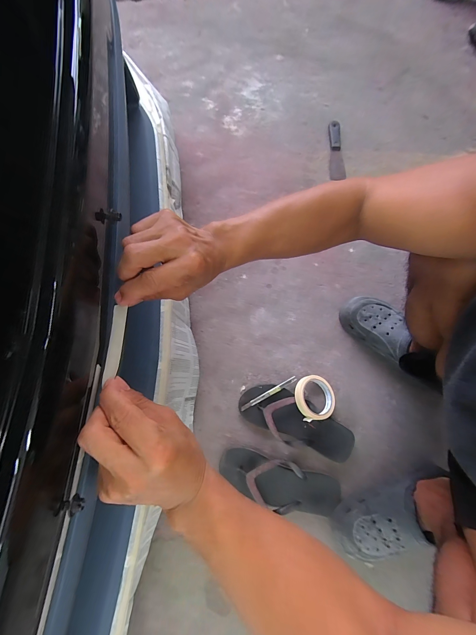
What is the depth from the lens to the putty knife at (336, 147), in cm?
76.5
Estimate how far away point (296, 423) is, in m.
0.555
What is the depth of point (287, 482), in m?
0.526
